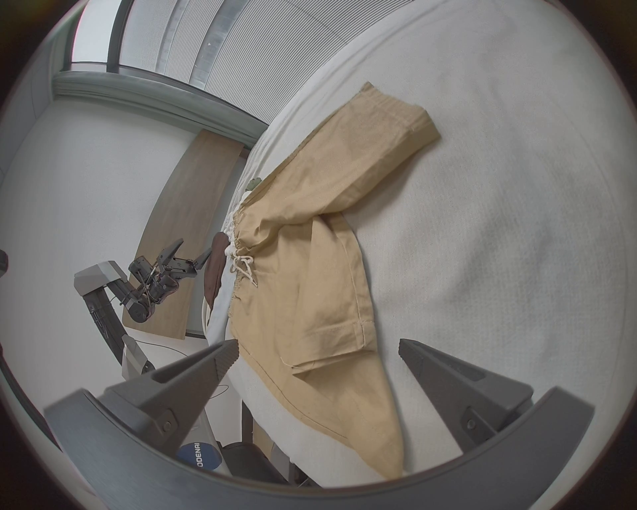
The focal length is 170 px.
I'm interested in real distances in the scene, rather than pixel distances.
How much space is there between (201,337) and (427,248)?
3.819 ft

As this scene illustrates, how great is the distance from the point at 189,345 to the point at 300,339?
115.2 cm

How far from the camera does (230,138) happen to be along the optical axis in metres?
1.162

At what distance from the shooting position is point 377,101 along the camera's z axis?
7.45 inches

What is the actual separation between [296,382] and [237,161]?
5.072 ft

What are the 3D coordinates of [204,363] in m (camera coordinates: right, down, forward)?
(-0.048, 0.046, 0.058)

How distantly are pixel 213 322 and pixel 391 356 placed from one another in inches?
22.91

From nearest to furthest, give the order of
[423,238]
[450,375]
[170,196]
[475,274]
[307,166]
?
[450,375]
[475,274]
[423,238]
[307,166]
[170,196]

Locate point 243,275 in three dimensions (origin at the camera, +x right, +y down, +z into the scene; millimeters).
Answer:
(-180, 47, 391)

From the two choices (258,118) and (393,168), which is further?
(258,118)

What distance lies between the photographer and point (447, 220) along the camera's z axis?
9.8 cm

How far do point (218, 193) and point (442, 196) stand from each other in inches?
50.93

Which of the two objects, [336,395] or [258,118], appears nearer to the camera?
[336,395]

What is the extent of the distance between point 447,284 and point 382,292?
4.9 centimetres

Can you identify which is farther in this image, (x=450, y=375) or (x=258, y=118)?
(x=258, y=118)

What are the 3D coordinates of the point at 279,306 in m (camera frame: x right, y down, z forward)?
(-0.053, 0.069, 0.230)

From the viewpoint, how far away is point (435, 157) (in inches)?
4.34

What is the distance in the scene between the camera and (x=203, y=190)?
99.5 cm

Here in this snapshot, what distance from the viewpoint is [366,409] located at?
0.328 feet

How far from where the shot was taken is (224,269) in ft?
1.800

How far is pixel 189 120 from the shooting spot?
2.971 feet

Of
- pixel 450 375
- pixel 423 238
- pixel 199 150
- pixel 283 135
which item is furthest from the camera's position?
pixel 199 150

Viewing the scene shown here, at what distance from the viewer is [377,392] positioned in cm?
9.9
